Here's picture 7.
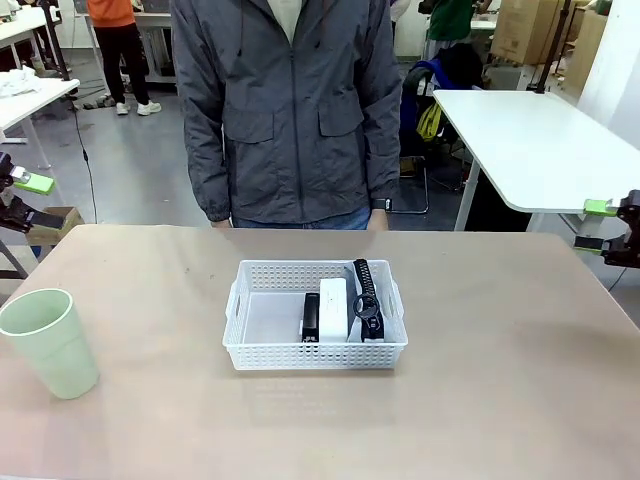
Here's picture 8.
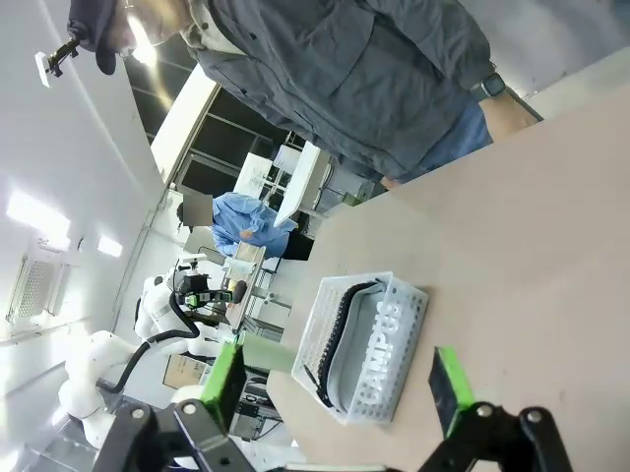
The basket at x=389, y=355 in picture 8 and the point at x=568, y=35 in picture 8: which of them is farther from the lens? point at x=568, y=35 in picture 8
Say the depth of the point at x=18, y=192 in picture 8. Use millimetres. 2057
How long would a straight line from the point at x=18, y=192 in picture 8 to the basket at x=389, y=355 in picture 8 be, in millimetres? 2851
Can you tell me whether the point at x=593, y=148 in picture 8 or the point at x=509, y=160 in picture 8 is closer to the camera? point at x=593, y=148 in picture 8
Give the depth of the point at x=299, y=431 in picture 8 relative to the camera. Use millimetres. 761
